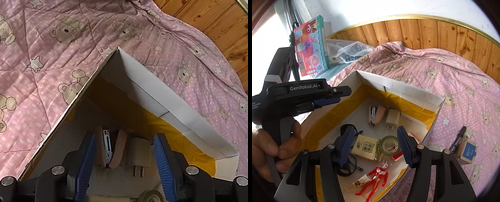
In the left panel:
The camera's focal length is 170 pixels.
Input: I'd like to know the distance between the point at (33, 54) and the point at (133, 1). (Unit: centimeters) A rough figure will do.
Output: 30 centimeters
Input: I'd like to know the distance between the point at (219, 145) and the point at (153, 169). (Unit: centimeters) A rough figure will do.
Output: 11 centimeters
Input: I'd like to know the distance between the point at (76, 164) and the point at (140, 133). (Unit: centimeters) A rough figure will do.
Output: 17 centimeters
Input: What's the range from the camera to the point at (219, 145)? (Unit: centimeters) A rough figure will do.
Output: 20 centimeters
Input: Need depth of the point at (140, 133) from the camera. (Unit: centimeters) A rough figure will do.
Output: 25 centimeters
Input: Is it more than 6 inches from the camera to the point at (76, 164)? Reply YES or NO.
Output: NO
